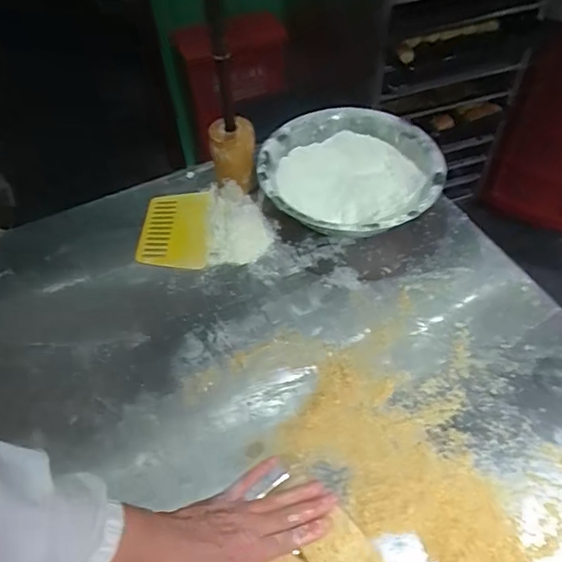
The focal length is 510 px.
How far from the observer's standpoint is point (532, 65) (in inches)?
58.62

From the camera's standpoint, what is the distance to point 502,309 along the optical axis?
718mm

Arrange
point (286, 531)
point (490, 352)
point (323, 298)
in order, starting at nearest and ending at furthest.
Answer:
1. point (286, 531)
2. point (490, 352)
3. point (323, 298)

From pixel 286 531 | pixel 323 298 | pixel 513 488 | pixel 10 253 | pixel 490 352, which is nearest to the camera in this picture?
pixel 286 531

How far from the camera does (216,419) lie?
639mm

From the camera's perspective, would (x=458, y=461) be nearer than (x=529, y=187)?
Yes

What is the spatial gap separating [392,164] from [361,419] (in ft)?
1.47

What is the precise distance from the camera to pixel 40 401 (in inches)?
26.56

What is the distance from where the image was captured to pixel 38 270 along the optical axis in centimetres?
82.9

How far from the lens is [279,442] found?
0.62 metres

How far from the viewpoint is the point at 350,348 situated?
694 mm

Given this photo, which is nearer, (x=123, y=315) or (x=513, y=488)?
(x=513, y=488)

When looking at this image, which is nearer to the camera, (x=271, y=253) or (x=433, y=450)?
(x=433, y=450)

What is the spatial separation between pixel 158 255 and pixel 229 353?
0.739 feet

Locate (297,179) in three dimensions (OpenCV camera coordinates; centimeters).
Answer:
(2.9, -18.1, 91.3)

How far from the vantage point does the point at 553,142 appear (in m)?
1.64

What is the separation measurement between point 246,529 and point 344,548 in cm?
9.8

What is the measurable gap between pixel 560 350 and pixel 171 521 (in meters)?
0.53

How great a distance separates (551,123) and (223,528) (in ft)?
5.22

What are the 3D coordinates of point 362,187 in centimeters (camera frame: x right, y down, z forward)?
(13.7, -15.8, 86.6)

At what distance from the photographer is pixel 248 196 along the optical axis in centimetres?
88.9

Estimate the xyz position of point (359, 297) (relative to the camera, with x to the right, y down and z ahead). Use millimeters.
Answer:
(114, 24, 751)

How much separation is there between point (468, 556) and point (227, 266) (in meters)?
0.49
